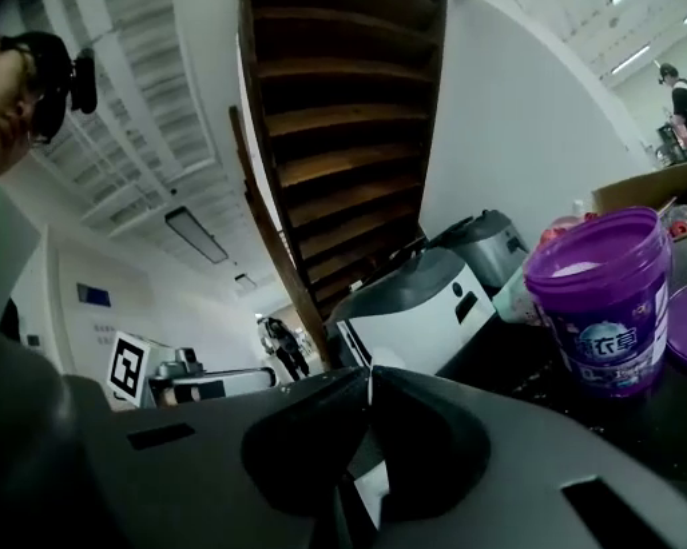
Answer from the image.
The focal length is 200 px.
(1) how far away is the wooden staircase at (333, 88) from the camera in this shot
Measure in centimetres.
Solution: 87.1 cm
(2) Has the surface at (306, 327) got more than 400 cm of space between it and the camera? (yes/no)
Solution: No
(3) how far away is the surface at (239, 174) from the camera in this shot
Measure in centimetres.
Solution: 151.0 cm
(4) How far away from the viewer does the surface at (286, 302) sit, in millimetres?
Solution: 4705 mm
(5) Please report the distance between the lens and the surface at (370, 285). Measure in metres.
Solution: 0.723 m
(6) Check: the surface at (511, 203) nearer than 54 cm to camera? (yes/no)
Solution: No
